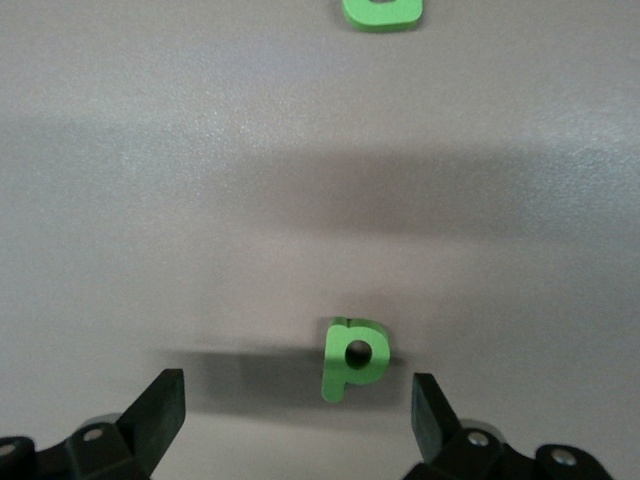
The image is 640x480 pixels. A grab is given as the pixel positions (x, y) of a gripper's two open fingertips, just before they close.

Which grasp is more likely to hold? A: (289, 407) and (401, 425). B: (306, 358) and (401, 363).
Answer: B

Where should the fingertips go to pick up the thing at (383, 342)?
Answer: [[295, 352], [412, 368]]

